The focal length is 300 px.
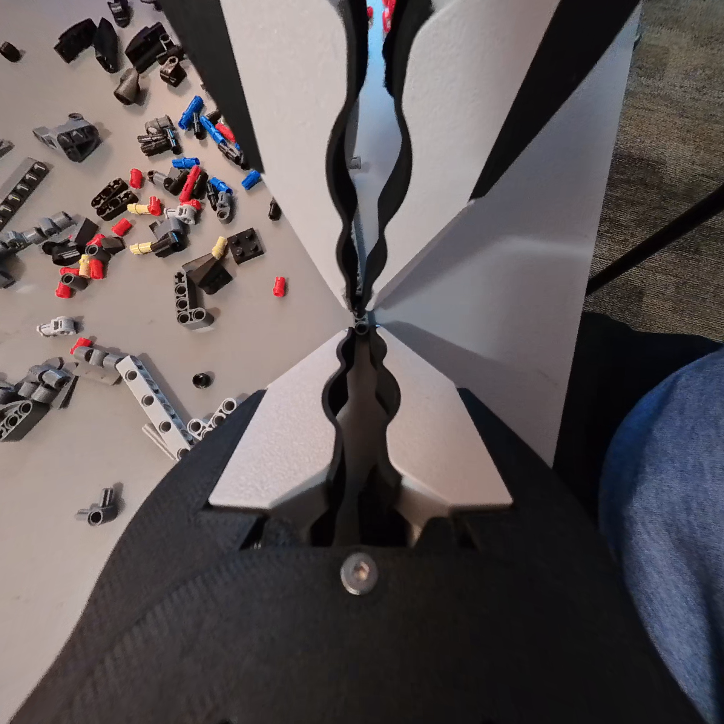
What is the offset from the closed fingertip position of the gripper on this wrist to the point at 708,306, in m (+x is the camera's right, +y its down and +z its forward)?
(1.032, -0.151, 0.754)

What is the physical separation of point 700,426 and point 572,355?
0.052m

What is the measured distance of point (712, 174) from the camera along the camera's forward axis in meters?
0.996

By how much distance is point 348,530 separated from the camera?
136 millimetres

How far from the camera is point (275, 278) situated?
160mm

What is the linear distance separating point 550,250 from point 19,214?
30.8cm

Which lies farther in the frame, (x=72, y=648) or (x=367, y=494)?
(x=367, y=494)

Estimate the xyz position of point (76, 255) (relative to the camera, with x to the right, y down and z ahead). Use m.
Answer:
(-0.158, -0.059, 0.168)

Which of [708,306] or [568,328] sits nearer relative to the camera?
[568,328]

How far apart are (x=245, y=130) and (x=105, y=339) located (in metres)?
0.146

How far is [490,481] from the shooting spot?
0.221 ft

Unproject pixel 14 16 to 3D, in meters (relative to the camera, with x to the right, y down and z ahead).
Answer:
(-0.253, -0.252, 0.221)

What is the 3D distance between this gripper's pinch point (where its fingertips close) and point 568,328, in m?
0.102

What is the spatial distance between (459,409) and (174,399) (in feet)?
0.457

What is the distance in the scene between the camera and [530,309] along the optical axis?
0.504 ft

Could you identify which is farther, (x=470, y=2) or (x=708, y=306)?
(x=708, y=306)

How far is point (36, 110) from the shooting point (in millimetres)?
200

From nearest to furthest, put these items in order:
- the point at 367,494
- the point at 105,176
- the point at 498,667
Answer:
1. the point at 498,667
2. the point at 367,494
3. the point at 105,176

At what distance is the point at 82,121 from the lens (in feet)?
0.598

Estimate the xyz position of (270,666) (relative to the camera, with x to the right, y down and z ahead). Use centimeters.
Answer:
(-1.2, 4.0, 4.0)

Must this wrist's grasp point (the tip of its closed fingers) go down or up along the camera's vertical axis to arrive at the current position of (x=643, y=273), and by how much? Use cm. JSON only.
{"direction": "up", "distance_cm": 25.7}

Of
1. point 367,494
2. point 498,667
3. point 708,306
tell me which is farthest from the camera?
point 708,306

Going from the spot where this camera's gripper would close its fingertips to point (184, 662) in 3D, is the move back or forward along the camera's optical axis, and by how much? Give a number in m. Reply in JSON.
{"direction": "back", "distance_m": 0.111}

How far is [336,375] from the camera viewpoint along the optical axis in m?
0.101

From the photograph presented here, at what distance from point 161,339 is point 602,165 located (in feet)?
0.849

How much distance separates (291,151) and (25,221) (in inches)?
8.34

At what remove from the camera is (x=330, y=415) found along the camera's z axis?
0.086 meters
